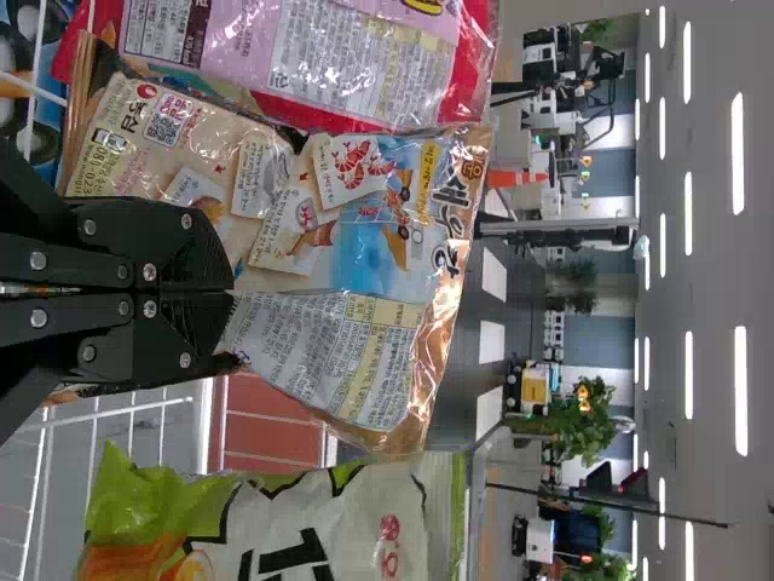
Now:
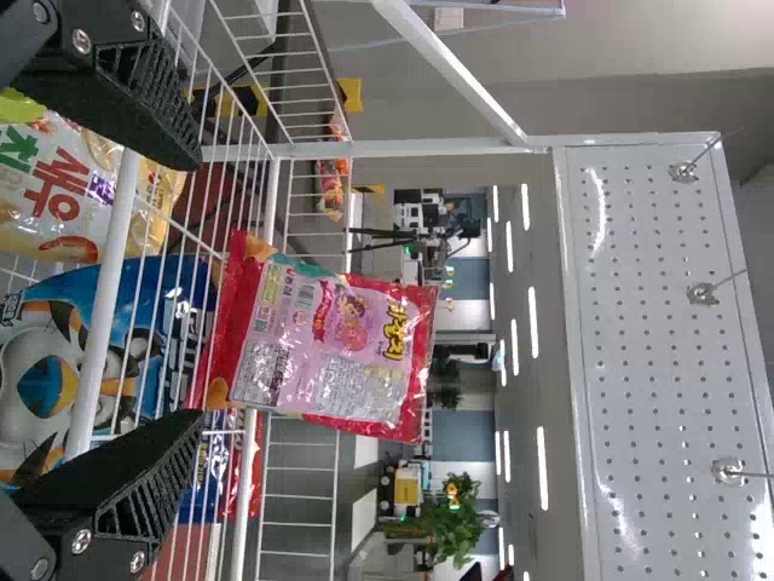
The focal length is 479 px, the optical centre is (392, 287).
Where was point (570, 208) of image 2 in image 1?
out of view
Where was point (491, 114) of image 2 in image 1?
out of view
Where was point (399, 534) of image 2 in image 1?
[526, 430]
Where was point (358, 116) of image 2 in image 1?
out of view
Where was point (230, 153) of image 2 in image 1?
out of view
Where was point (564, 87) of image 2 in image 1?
out of view
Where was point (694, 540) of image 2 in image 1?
out of view
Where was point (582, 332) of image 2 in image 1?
out of view
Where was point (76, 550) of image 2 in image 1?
on the gripper
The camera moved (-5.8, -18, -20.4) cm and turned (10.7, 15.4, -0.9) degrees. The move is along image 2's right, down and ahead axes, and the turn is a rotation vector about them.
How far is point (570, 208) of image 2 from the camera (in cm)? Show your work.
Same point in image 1: out of view, so can't triangulate
Depth ≈ 53.9 cm
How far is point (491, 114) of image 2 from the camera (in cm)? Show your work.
Same point in image 1: out of view, so can't triangulate
Depth ≈ 50.9 cm
